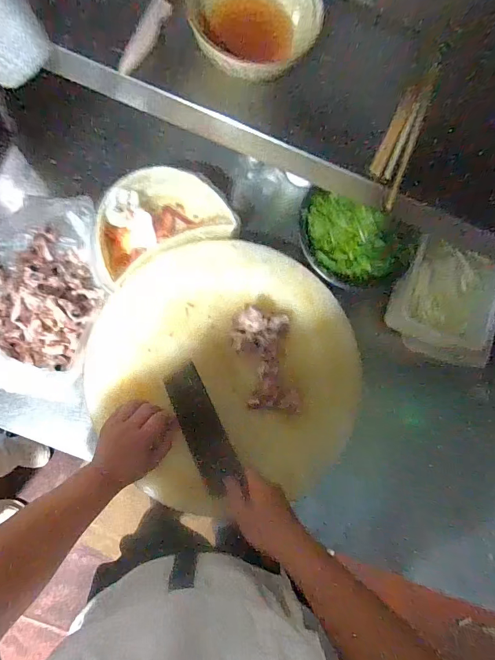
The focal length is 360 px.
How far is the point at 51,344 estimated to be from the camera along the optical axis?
582 millimetres

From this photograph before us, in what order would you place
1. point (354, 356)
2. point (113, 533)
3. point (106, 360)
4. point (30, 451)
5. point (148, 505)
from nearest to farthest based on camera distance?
1. point (113, 533)
2. point (148, 505)
3. point (106, 360)
4. point (354, 356)
5. point (30, 451)

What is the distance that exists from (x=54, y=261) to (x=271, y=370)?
0.428m

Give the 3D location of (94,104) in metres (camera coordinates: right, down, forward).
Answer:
(-0.271, -0.375, 0.673)

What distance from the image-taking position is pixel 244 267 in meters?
0.654

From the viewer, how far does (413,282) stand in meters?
0.738

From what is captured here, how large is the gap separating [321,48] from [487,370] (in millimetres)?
589

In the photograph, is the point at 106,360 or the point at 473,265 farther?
the point at 473,265

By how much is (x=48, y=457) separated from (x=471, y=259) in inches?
53.32

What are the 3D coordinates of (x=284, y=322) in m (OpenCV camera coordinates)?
(0.055, -0.004, 0.626)

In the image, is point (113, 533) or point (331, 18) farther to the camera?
point (331, 18)

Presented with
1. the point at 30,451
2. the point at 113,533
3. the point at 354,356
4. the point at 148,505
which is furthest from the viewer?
the point at 30,451

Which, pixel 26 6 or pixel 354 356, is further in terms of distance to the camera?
pixel 354 356

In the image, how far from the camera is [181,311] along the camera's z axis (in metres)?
0.623

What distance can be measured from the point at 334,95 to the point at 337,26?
6.6 centimetres

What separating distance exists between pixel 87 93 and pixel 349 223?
0.505 metres

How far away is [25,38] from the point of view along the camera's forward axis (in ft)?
1.611

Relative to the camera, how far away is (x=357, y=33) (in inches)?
21.12

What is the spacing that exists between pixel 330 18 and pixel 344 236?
30.2 cm

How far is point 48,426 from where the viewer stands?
0.592 m

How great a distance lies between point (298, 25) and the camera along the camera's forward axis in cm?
53.2

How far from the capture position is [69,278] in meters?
0.619

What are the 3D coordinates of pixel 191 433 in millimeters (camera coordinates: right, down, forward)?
(-95, 176, 572)
